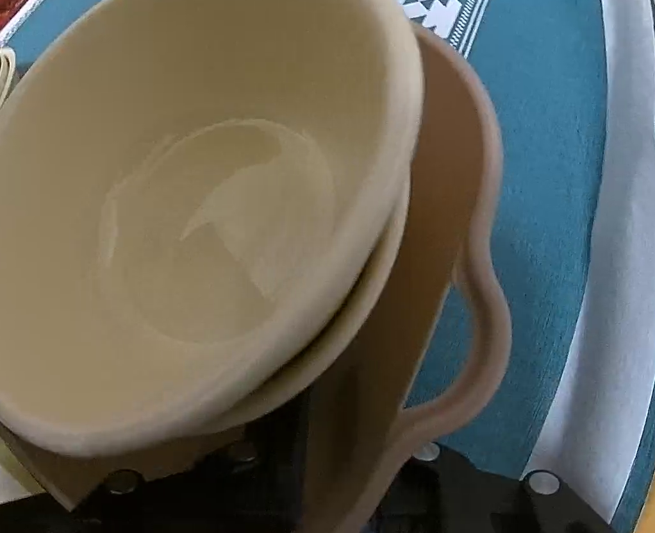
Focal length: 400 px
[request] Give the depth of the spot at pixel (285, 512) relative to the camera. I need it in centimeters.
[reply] 6.1 cm
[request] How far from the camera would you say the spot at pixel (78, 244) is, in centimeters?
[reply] 9.9 cm
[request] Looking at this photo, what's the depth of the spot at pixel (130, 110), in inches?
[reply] 4.0 in
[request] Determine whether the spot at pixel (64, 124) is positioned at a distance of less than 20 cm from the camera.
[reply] Yes
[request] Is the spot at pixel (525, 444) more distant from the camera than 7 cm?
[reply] Yes
